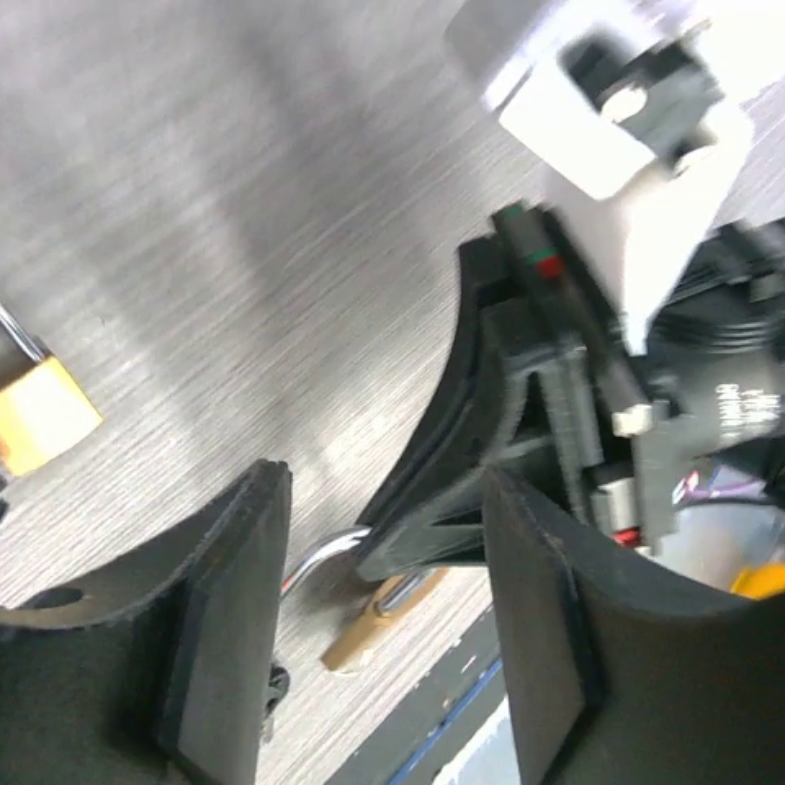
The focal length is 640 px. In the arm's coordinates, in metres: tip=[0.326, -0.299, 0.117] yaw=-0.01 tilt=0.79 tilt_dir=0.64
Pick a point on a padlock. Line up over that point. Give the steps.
Padlock: at (41, 416)
Going straight down, the gripper lands at: (194, 348)
Error right in the picture ≈ -0.054 m
Error up in the picture ≈ -0.006 m
Picture right, in the arm's axes = (cos(yaw), sin(yaw)) = (cos(-0.01), sin(-0.01)) = (1.000, -0.010)
Picture up, in the arm's axes = (-sin(yaw), cos(yaw)) = (0.010, 1.000)
Move = error right * picture right + error up * picture up = -0.054 * (1.000, -0.010) + (-0.006) * (0.010, 1.000) = (-0.054, -0.005) m
Target = tip + move = (0.326, -0.299) + (-0.054, -0.005) = (0.272, -0.304) m
Length of the move = sqrt((-0.054)^2 + (-0.005)^2) = 0.054 m
Lined up before moving (within 0.02 m)? 0.054 >= 0.02, so no
